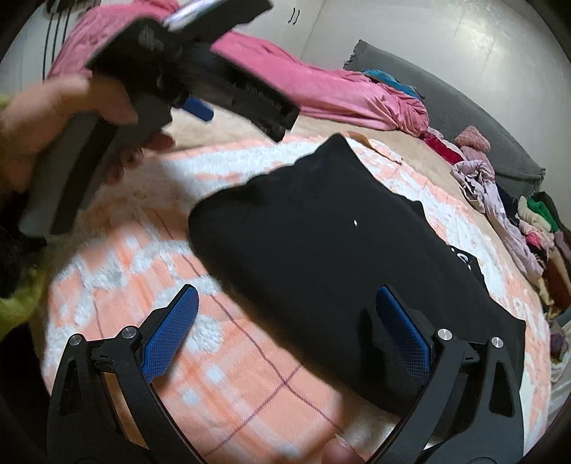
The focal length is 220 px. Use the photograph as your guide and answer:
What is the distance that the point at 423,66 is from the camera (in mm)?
1340

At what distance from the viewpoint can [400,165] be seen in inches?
18.78

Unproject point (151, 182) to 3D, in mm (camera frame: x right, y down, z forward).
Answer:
(-123, -41, 172)

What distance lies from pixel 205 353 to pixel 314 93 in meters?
0.62

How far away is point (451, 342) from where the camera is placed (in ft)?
0.18

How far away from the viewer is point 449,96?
49.19 inches

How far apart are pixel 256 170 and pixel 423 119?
5.045ft

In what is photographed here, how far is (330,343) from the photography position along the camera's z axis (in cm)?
11.0

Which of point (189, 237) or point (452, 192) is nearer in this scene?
point (189, 237)

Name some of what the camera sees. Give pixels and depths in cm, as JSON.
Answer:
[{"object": "black garment", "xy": [339, 242], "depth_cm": 15.9}]

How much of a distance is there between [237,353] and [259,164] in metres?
0.21

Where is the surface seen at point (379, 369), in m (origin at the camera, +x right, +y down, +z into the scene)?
(0.055, 0.083, 0.102)

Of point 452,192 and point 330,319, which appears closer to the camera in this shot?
point 330,319

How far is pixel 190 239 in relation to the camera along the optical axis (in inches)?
5.80

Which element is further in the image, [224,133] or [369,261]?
[224,133]

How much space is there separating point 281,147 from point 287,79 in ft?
1.06

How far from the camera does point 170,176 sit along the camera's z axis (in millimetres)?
188

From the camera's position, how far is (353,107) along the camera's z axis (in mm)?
621
